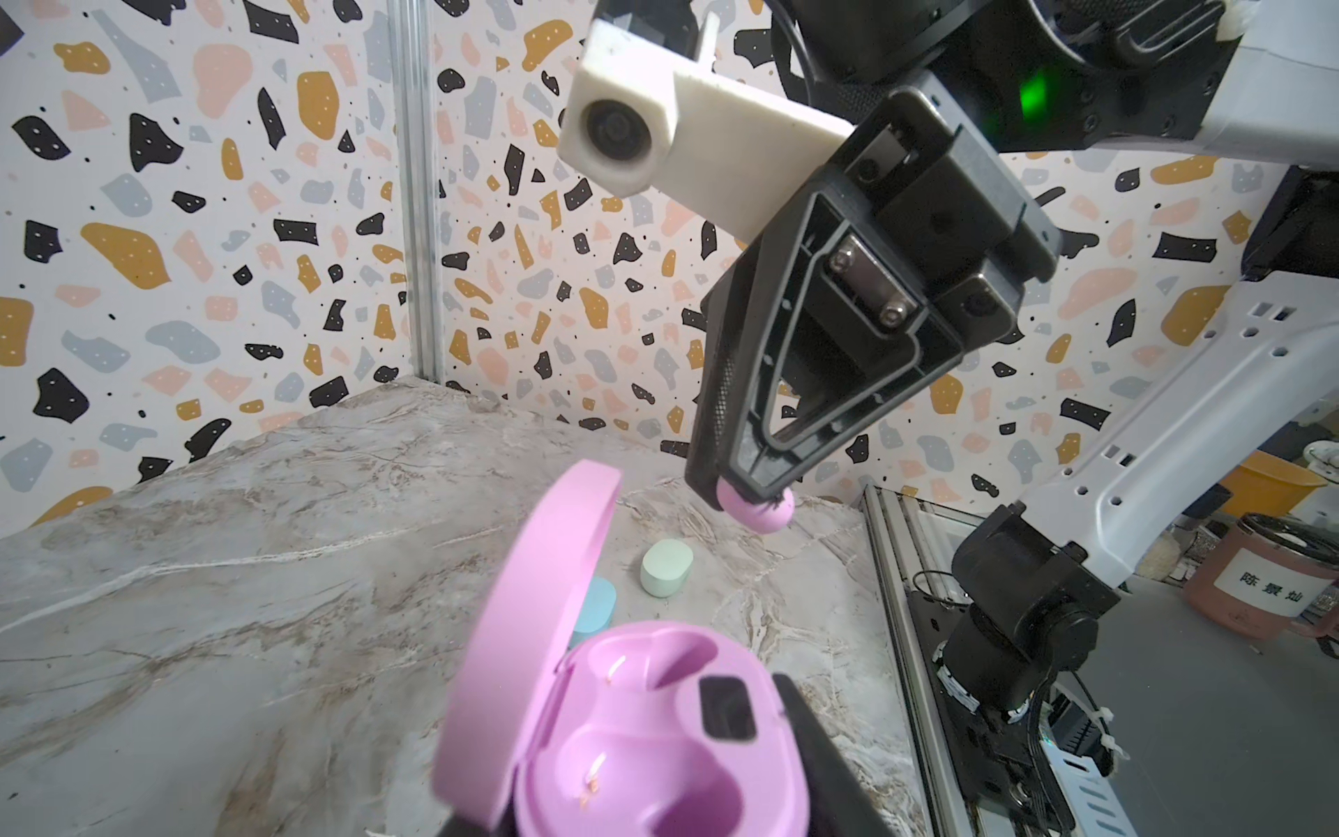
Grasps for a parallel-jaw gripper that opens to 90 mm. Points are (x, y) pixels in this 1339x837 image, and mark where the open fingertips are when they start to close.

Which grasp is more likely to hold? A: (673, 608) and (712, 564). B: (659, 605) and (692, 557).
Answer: B

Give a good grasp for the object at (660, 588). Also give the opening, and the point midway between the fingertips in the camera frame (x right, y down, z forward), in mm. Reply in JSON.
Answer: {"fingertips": [[639, 559], [694, 590]], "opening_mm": 62, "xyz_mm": [5, 119, 451]}

